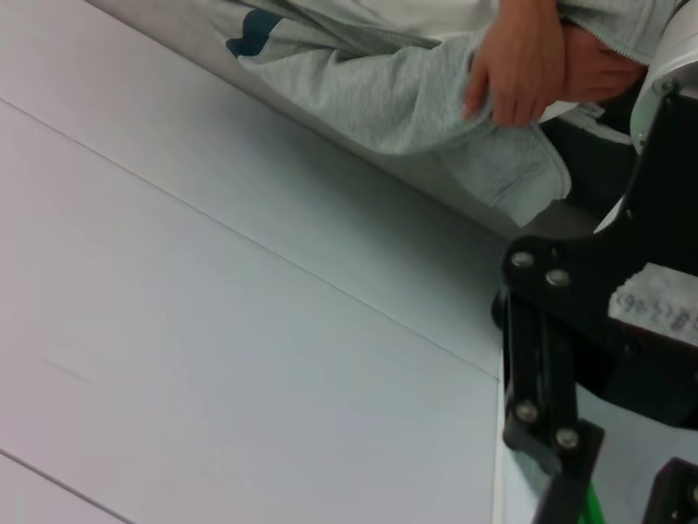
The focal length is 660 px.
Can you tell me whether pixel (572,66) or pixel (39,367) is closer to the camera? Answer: Pixel (39,367).
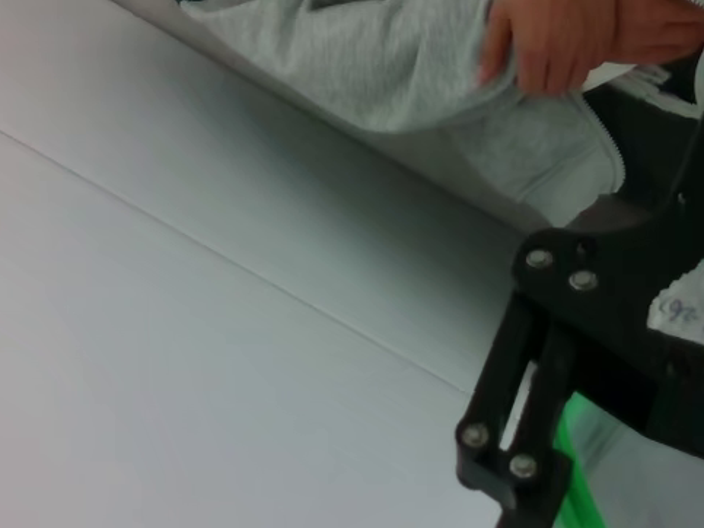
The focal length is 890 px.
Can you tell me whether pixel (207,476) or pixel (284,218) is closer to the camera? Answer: Pixel (207,476).
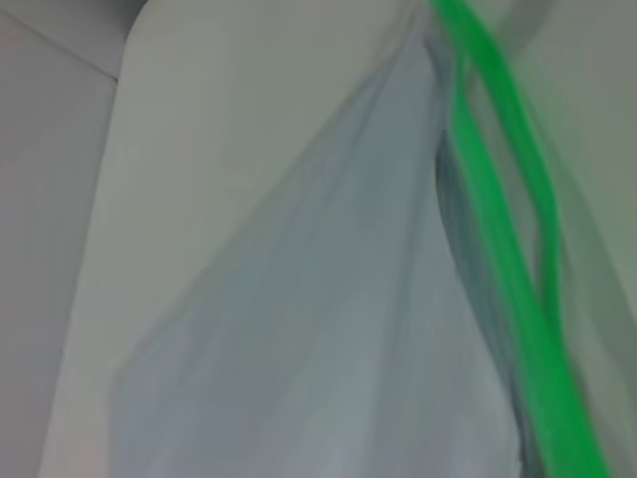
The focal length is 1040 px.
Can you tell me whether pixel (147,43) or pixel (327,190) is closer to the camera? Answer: Pixel (327,190).
